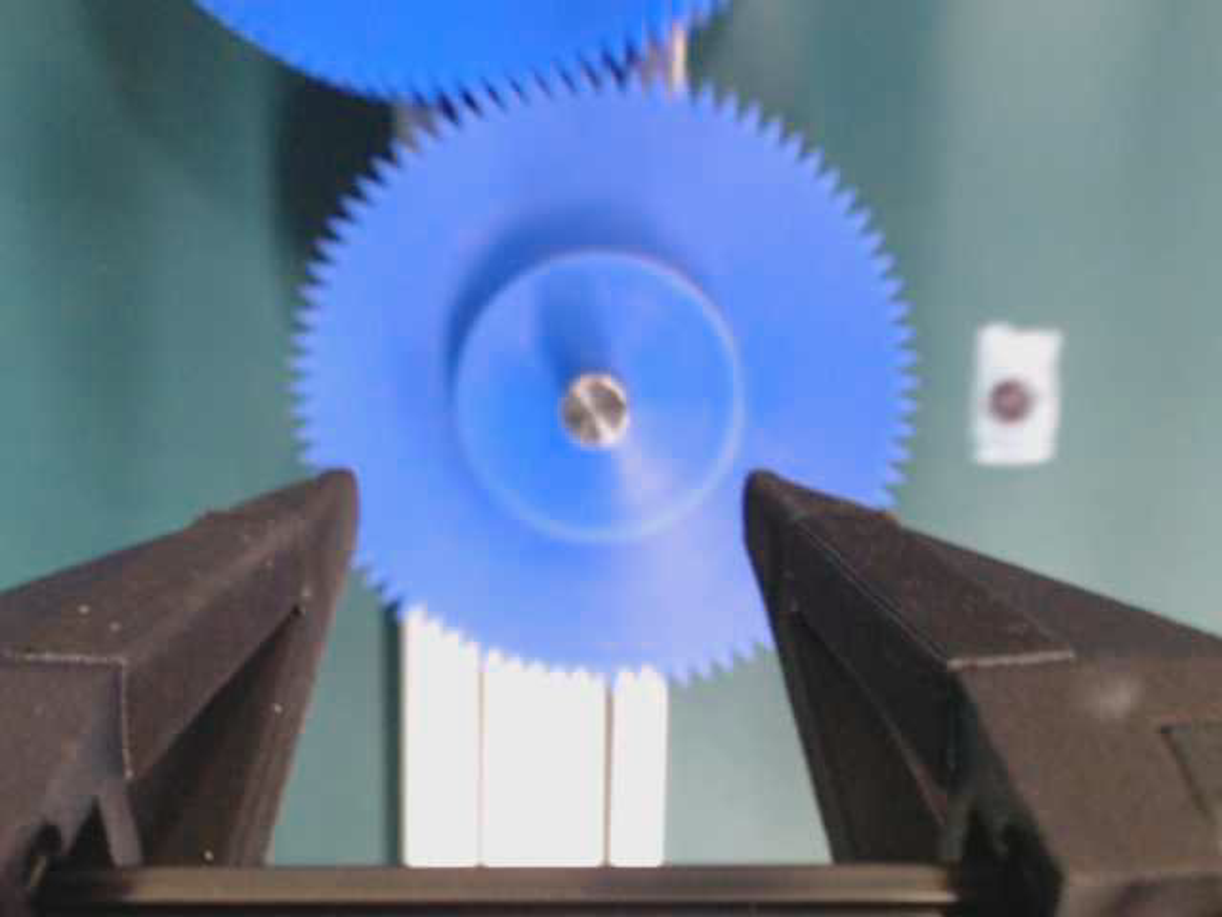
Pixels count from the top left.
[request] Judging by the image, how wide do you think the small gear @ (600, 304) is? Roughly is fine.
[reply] ~5 inches.
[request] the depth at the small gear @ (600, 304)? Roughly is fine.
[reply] ~9 inches.
